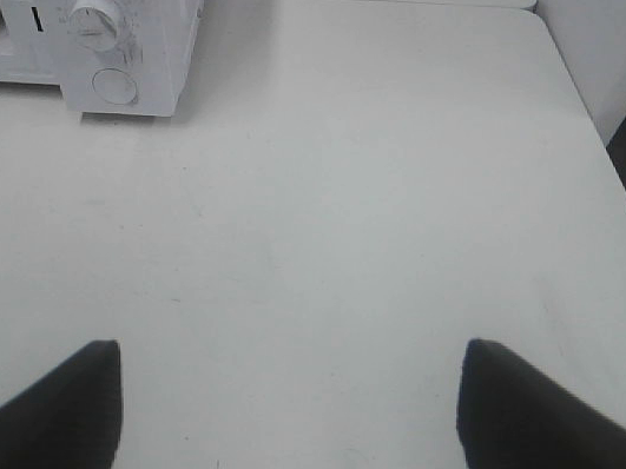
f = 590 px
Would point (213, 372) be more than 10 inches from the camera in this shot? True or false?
True
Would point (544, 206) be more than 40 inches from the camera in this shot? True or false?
False
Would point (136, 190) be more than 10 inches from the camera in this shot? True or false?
True
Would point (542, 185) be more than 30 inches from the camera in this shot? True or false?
False
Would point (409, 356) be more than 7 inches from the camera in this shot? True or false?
True
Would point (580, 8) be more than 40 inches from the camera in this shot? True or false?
False
